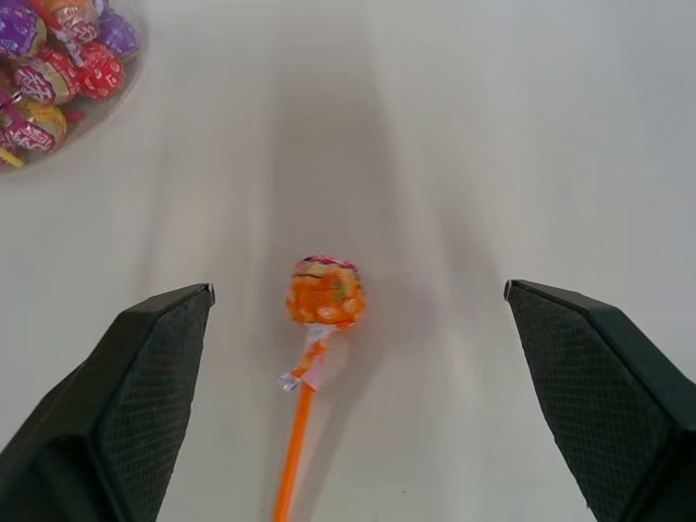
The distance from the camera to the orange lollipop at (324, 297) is 13.6 cm.
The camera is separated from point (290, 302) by 13.9 cm.
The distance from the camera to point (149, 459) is 6.7 cm.
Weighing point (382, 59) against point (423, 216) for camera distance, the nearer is point (423, 216).
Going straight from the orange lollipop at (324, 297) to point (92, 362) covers 7.9 cm.
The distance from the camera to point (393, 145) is 18.0 cm.
